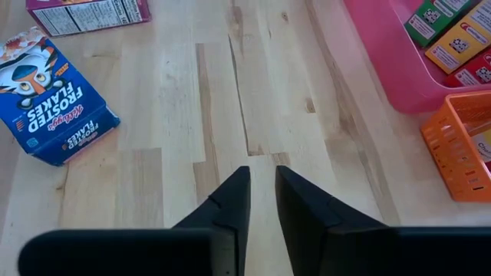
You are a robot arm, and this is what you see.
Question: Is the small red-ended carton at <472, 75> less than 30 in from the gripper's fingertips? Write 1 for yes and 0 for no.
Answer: 1

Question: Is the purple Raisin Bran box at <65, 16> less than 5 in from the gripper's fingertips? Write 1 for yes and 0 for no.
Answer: 0

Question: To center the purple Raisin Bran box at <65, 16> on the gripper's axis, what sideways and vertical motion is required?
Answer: left by 8.2 in / up by 3.3 in

